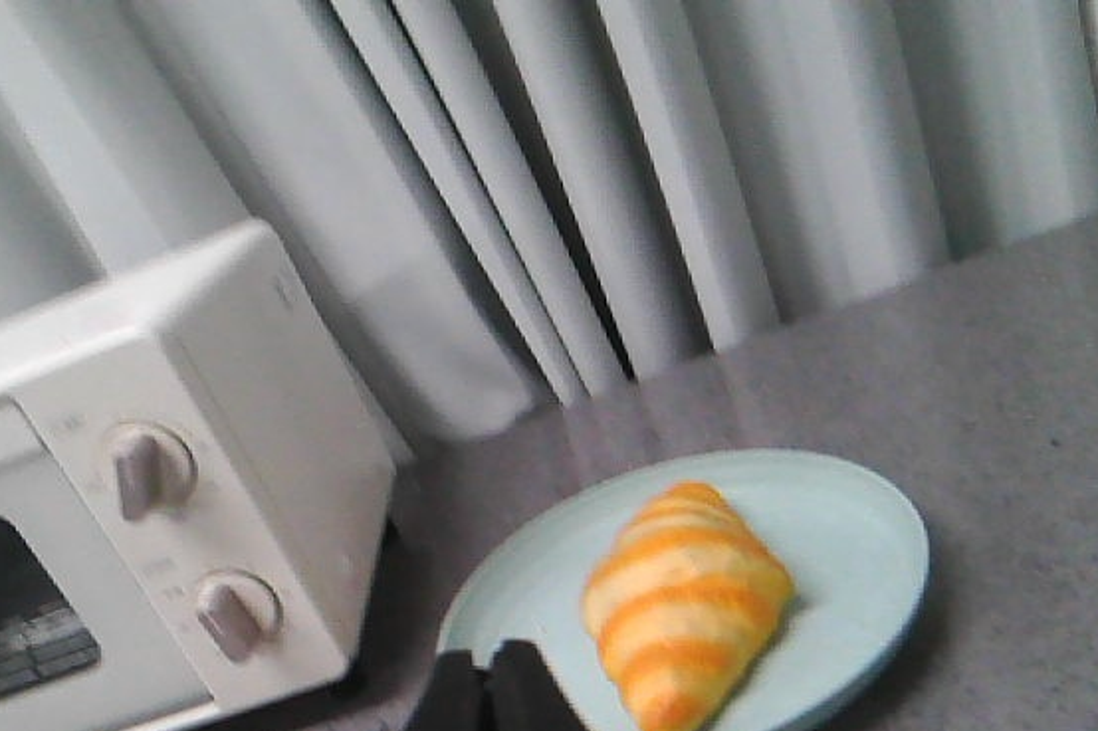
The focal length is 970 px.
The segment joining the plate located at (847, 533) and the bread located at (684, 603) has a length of 95 mm.
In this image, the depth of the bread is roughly 362 mm.
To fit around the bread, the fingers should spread 80 mm.
